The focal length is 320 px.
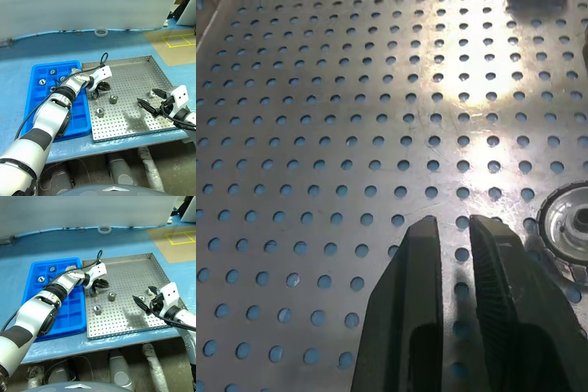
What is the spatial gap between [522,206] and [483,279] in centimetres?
7.3

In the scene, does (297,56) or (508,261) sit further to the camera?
(297,56)

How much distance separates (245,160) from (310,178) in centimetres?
4.2

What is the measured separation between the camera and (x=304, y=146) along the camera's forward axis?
0.180m

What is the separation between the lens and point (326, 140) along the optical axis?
18.2 cm

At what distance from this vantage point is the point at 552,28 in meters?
0.188

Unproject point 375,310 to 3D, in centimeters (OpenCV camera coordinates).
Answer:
(-0.3, 2.4, 6.8)

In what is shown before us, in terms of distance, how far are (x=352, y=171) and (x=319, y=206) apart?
0.081 ft

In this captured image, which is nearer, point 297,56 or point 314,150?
point 314,150

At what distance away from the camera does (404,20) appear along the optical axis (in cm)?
21.4

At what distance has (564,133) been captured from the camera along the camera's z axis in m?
0.154

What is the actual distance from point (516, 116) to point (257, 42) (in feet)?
0.600

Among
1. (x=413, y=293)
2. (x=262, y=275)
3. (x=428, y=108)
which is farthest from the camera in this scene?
(x=428, y=108)

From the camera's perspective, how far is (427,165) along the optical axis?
162 mm

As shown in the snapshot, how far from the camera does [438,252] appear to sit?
0.078m

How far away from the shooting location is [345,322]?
0.444ft

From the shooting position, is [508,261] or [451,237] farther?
[451,237]

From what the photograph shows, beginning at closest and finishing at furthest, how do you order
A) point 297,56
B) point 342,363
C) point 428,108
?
1. point 342,363
2. point 428,108
3. point 297,56

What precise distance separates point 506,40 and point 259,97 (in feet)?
0.509

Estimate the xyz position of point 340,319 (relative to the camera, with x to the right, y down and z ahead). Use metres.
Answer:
(-0.022, 0.052, 0.136)

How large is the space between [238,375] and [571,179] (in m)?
0.168

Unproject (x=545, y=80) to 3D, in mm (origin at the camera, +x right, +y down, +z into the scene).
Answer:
(86, -65, 172)

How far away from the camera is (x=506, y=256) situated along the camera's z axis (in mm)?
73
